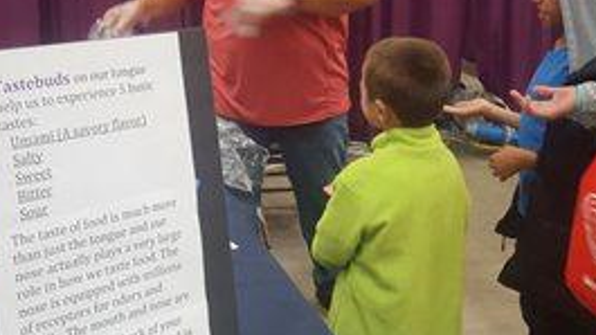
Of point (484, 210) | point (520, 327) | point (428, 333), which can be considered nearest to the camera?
point (428, 333)

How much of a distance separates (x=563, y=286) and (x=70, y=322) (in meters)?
1.28

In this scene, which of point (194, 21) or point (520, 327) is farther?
point (194, 21)

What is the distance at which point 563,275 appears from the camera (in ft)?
5.84

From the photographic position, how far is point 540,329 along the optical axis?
1944 mm

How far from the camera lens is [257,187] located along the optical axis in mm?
2332

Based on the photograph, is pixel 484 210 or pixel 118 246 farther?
pixel 484 210

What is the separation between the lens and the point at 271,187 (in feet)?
12.8

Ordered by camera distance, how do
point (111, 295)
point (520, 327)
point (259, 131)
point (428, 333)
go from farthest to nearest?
point (520, 327)
point (259, 131)
point (428, 333)
point (111, 295)

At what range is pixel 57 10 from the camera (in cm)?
364

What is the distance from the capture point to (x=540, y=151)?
1756 millimetres

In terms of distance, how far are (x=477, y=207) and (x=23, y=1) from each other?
2100mm

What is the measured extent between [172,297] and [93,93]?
0.66 feet

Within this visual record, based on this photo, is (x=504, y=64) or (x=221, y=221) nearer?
(x=221, y=221)

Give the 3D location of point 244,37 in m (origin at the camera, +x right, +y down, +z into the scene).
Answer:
(-0.14, -0.33, 2.23)

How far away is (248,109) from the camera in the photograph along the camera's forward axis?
7.49 ft

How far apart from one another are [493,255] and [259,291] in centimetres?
222

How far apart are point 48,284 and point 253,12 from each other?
144cm

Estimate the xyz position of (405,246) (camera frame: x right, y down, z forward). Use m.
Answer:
(0.19, 0.13, 1.53)

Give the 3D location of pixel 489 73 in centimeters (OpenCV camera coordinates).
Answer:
(97, -48, 445)

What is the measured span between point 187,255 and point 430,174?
0.80 metres

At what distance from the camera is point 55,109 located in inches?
28.8

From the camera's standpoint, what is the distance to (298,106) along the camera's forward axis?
2.27 meters
